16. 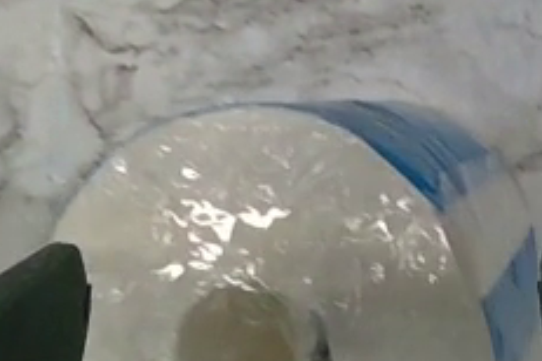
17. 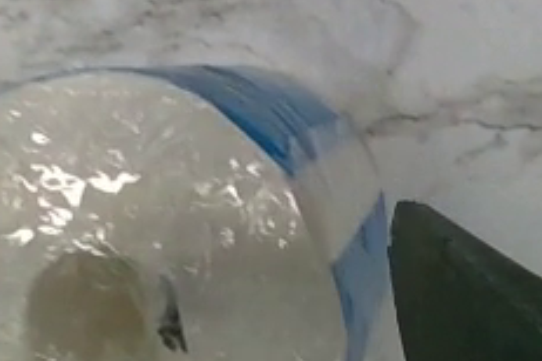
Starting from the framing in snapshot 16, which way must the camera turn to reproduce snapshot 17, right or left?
right
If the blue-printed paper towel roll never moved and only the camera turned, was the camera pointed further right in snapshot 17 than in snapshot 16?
yes
